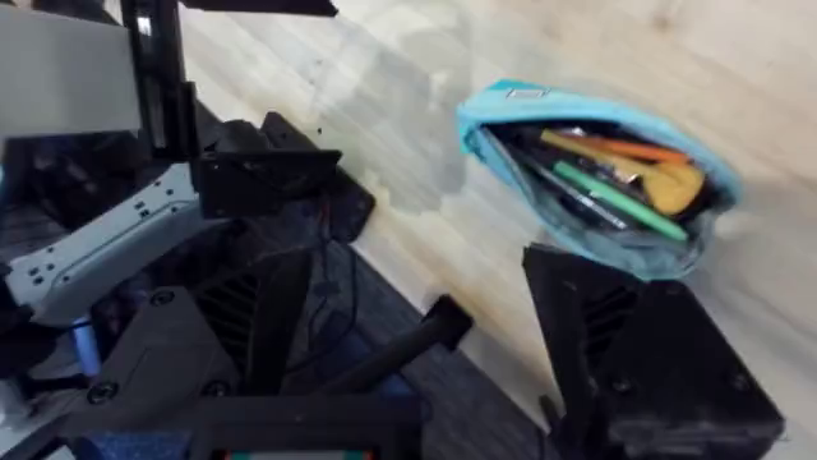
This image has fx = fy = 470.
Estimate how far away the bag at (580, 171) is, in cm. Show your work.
True size ≈ 20.8 cm
Opposite edges: (458, 125), (712, 222)
Size in the image = √((712 - 458)² + (222 - 125)²) = 272 px
Distance from the camera = focal length × true size / size in the image = 470 × 20.8 / 272 = 35.9 cm
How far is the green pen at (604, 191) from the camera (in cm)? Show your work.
True size ≈ 11.3 cm
Opposite edges: (556, 165), (687, 238)
Size in the image = √((687 - 556)² + (238 - 165)²) = 150 px
Distance from the camera = focal length × true size / size in the image = 470 × 11.3 / 150 = 35.4 cm
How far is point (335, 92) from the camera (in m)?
0.560
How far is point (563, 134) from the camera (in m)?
0.390
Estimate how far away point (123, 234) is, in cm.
43.3
